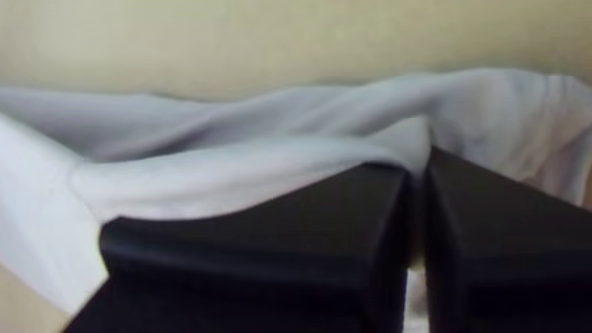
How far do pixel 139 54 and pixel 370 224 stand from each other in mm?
281

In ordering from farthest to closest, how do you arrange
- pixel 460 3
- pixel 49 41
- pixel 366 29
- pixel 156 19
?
pixel 49 41
pixel 156 19
pixel 366 29
pixel 460 3

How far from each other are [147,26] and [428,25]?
0.645 feet

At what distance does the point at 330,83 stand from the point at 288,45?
34 mm

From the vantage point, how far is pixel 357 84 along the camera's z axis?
0.219m

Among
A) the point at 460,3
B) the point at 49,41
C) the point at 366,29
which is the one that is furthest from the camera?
the point at 49,41

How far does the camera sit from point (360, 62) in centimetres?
21.8

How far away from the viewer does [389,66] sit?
211 millimetres

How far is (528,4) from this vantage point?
17.7 centimetres

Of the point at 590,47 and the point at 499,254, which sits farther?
the point at 590,47

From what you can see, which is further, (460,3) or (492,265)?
(460,3)

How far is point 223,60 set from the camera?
26.1 cm

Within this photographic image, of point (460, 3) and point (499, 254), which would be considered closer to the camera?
point (499, 254)

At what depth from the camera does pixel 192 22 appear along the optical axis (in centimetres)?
27.4

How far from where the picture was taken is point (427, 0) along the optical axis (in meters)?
0.201

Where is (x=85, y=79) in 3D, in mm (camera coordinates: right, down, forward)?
(-171, -56, 331)

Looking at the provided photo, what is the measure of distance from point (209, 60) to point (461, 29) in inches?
5.88

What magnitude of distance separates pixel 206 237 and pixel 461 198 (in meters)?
0.038

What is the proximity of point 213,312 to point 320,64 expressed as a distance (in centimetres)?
19.7

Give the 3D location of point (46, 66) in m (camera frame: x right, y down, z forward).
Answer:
(-0.237, -0.071, 0.368)

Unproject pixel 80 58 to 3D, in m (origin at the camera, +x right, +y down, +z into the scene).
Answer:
(-0.182, -0.074, 0.337)

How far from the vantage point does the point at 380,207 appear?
6.5cm

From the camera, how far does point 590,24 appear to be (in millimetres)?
163
